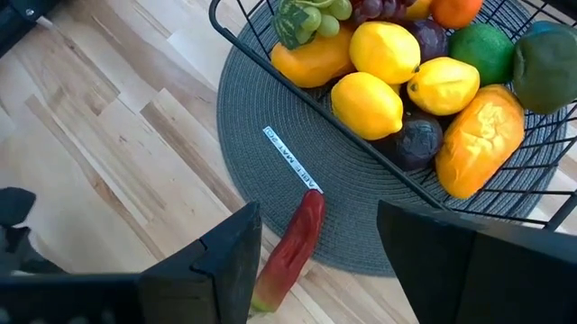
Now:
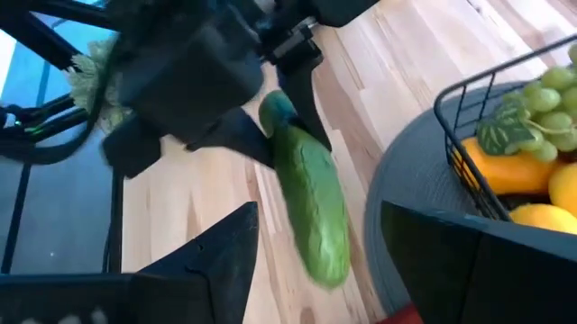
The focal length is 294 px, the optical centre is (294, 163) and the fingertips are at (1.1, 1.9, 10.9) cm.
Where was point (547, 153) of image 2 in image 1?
[332, 26]
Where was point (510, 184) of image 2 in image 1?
[325, 70]
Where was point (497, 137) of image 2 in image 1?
[285, 28]
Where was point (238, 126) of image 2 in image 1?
out of view
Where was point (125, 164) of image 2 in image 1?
out of view
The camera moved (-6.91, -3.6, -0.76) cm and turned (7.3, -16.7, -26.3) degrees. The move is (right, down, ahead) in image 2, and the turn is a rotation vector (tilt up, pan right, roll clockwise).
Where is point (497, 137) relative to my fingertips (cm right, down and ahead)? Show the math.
Match in image 1: (285, 28)
Lens distortion: small
With the camera's turn undone = (285, 28) rotated by (-7.3, 16.7, 26.3) degrees = (422, 93)
Shift in x = 422 - 497 = -75 px
Pixels from centre = 422 - 294 = 128 px
Depth = (focal length * move right - pixels from centre * move ahead) / shift = (294 * (-6.91) - 128 * (-0.76)) / (-75) = (-2031.54 - (-97.28)) / (-75) = -1934.26 / (-75) = 25.8 cm
Right of the camera ≈ 18.1 cm
Down from the camera ≈ -2.3 cm
From the fingertips = (right, down, depth) - fingertips = (18.1, -2.3, 25.8) - (1.1, 1.9, 10.9) = (17.0, -4.2, 14.9) cm
Would the fingertips close on that exact spot? no
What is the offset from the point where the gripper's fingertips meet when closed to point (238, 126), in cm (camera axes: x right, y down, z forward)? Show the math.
Match in image 1: out of view, so can't triangulate
Depth ≈ 17.9 cm
Right of the camera = (x - centre x) * depth / focal length = (238 - 294) * 17.9 / 294 = -3.4 cm
Down from the camera = (y - centre y) * depth / focal length = (126 - 163) * 17.9 / 294 = -2.3 cm
From the fingertips = (right, down, depth) - fingertips = (-3.4, -2.3, 17.9) - (1.1, 1.9, 10.9) = (-4.5, -4.2, 7.0) cm
Would the fingertips close on that exact spot? no
